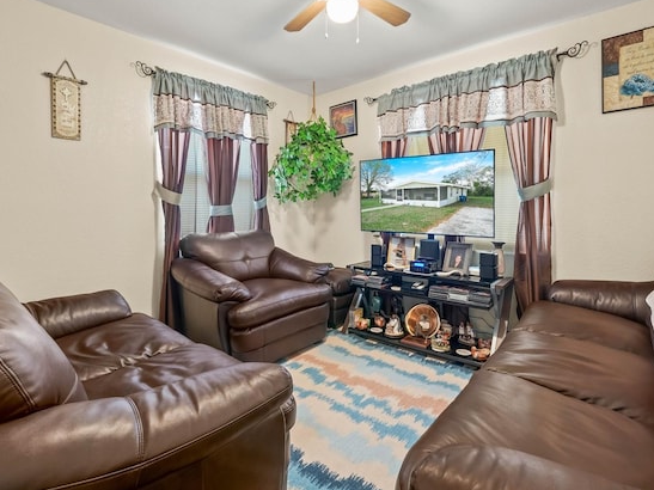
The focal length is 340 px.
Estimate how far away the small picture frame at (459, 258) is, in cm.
276.7
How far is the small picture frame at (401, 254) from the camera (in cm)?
306.4
